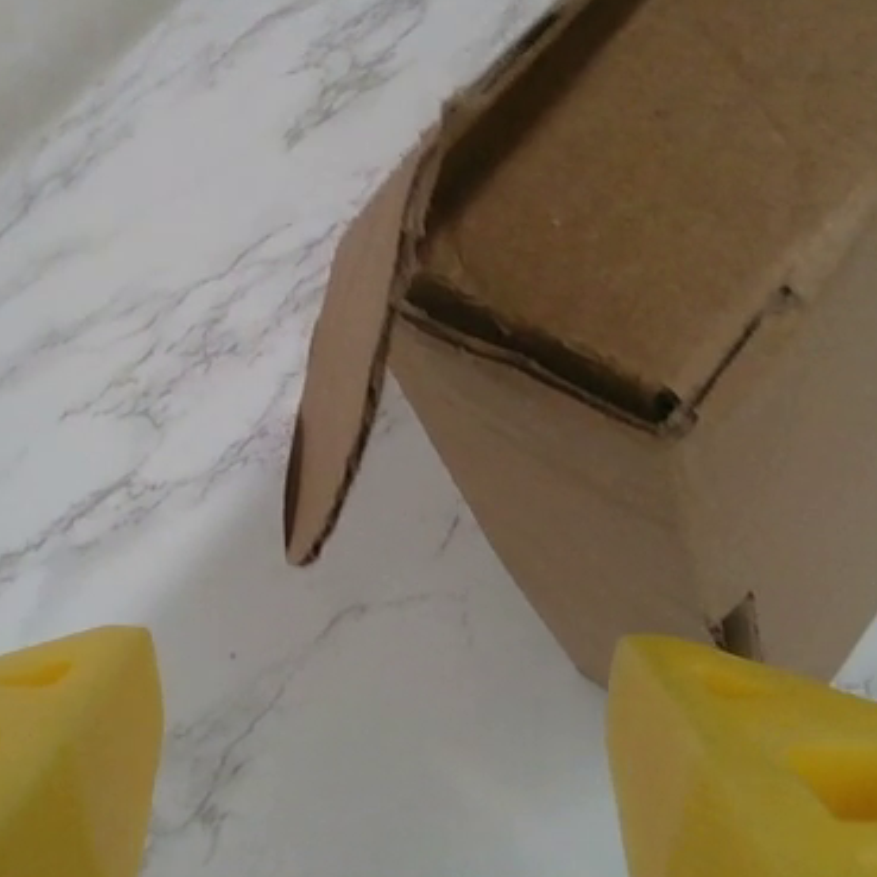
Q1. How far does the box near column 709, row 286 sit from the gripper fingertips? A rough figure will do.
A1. Something like 2 inches.

